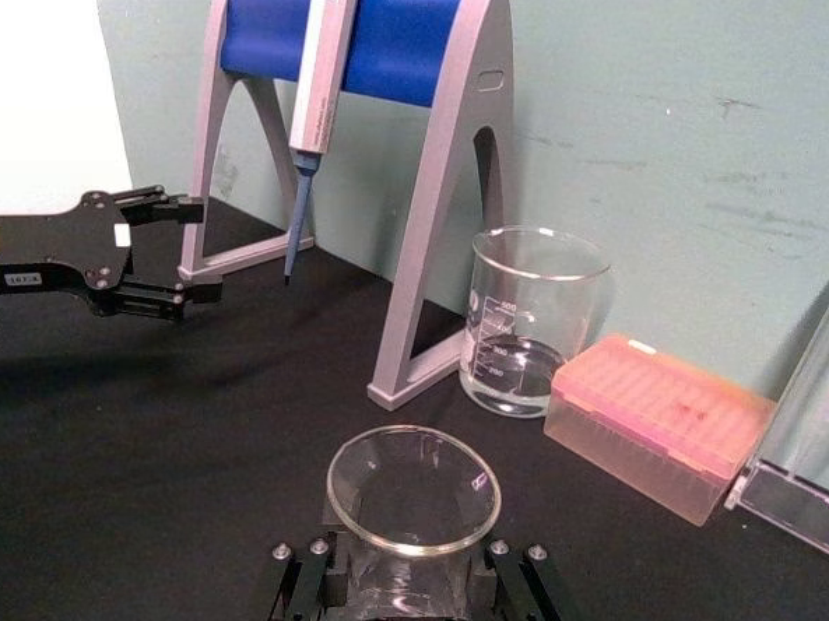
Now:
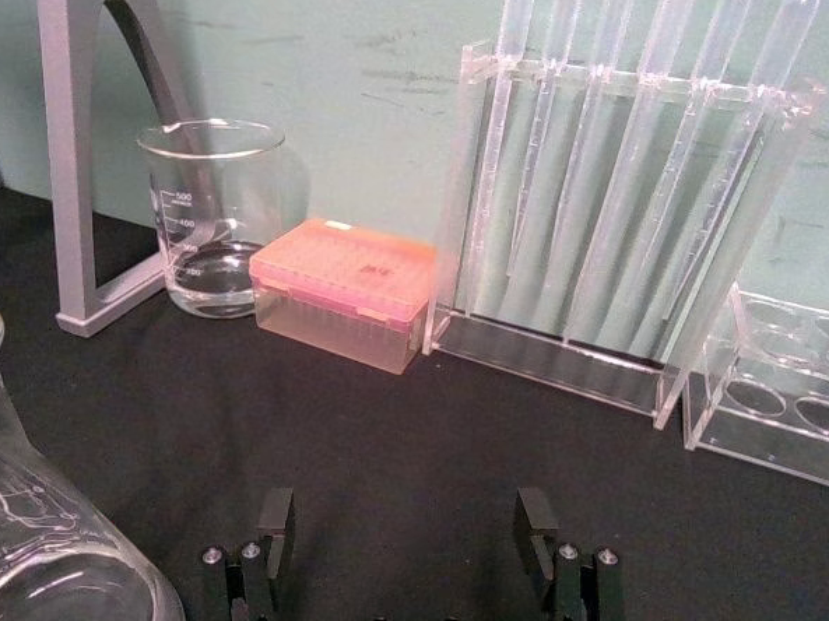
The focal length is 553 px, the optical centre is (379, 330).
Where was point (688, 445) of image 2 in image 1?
out of view
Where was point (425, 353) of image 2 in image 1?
[728, 507]
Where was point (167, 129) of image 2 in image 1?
[492, 233]
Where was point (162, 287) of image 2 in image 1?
[454, 370]
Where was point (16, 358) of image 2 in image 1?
[328, 419]
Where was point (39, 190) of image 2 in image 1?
[342, 252]
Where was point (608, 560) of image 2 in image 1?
on the gripper
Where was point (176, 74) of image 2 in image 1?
[511, 186]
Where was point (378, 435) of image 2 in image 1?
[679, 596]
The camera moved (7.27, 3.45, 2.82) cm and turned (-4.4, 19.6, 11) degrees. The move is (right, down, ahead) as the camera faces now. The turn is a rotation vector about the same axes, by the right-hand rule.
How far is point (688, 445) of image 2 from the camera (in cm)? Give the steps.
In image 1: out of view, so can't triangulate
Depth ≈ 31.1 cm
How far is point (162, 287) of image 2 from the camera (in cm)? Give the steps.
In image 1: (454, 370)
Lens distortion: small
With the camera's turn undone = (454, 370) rotated by (4.4, -19.6, -11) degrees = (266, 331)
Parallax in x = 266 − 162 = 104 px
Pixels from centre = 266 − 379 = -113 px
Depth = (focal length × move right − pixels from centre × move ahead) / parallax = (553 × 7.27 − (-113) × 2.82) / 104 = (4020.31 − (-318.66)) / 104 = 4338.97 / 104 = 41.7 cm
